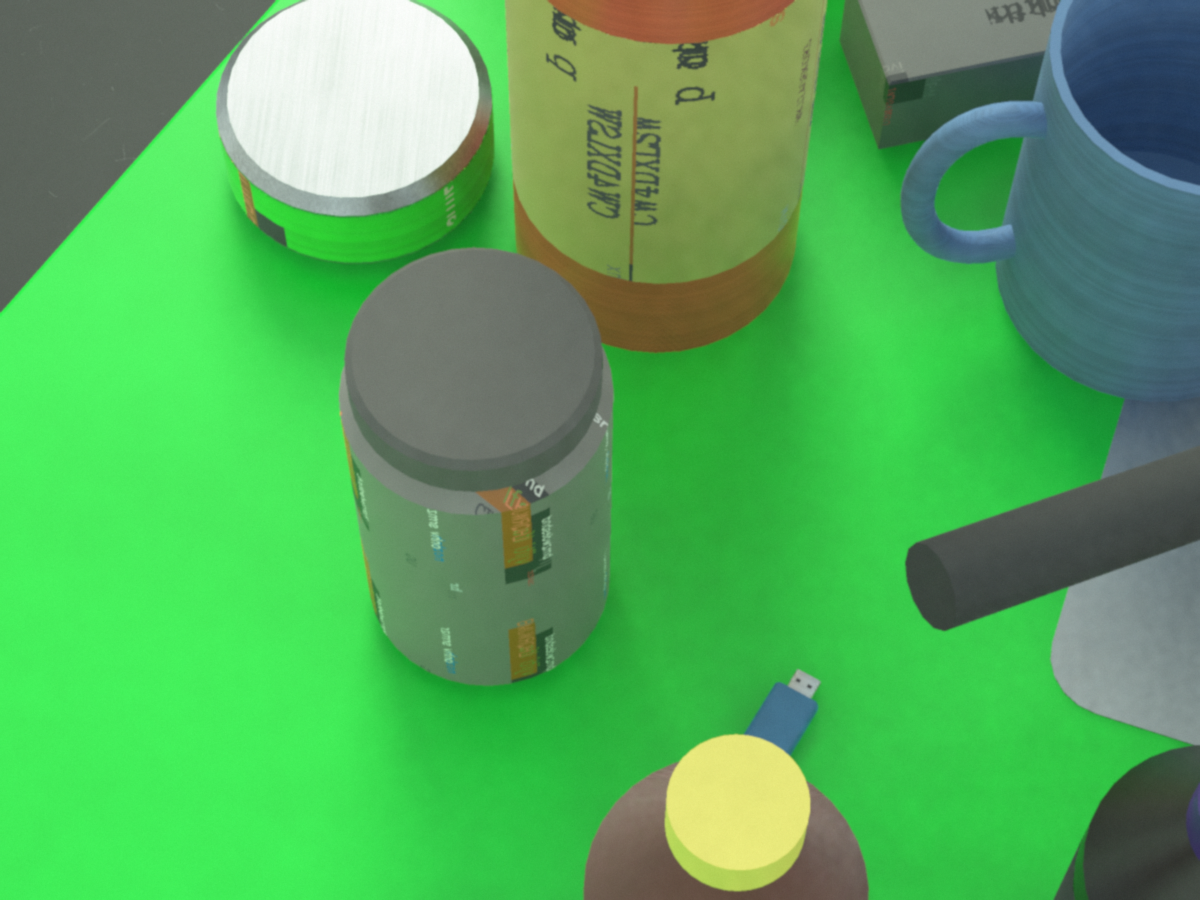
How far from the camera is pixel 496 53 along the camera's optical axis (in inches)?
34.33

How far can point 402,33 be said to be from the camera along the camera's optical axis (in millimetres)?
832

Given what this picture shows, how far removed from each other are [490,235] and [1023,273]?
0.544 feet

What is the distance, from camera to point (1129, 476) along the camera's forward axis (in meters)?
0.648

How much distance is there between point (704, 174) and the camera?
73.6 centimetres

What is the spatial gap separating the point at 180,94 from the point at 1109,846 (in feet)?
4.217

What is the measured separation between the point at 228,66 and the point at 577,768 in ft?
0.808

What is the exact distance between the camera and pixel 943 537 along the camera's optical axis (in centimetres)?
63.0

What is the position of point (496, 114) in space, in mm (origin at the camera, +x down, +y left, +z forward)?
(-108, 33, 860)

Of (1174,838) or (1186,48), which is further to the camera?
(1186,48)

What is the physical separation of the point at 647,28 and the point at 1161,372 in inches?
8.32

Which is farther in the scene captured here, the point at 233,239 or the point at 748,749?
the point at 233,239

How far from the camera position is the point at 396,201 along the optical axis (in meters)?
0.806

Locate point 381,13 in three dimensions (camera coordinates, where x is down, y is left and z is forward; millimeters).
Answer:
(-136, 68, 836)

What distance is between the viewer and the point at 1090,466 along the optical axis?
2.627 feet

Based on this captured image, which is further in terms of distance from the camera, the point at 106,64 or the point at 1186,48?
the point at 106,64

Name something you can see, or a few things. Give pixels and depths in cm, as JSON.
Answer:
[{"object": "mug", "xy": [1090, 205], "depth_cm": 74.3}, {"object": "jar", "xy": [480, 463], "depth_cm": 65.1}]

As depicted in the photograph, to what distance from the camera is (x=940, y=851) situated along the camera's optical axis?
743 millimetres
